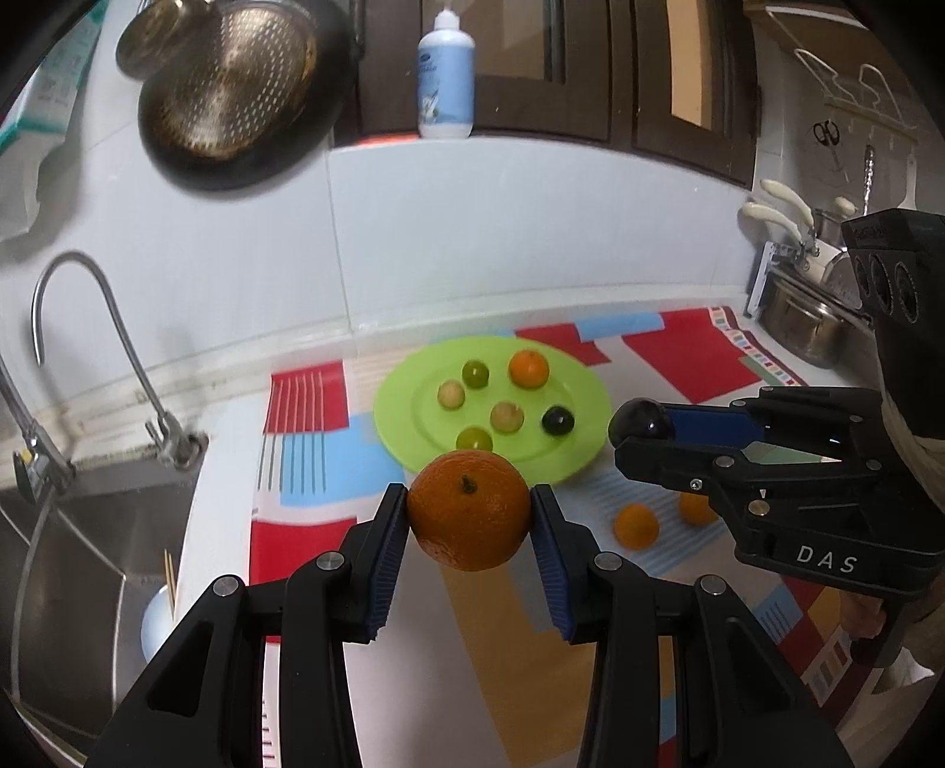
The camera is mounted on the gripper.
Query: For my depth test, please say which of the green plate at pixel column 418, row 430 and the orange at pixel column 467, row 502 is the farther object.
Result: The green plate is the farther one.
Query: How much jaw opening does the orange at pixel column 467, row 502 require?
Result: Close to 3.7 cm.
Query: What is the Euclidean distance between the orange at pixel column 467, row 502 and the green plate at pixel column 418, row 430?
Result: Around 21.8 cm.
